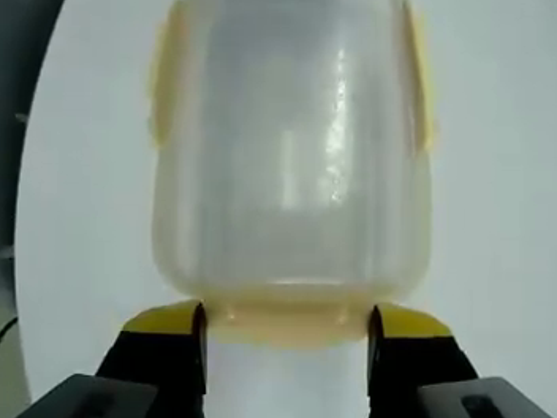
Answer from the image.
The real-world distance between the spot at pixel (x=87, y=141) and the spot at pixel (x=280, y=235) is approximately 0.160 meters.
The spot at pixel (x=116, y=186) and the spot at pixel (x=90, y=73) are 0.097 meters apart.
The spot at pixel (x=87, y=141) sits 0.220 meters from the camera.
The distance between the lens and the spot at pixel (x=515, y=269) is 0.214 meters.
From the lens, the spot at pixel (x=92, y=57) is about 0.223 meters away.
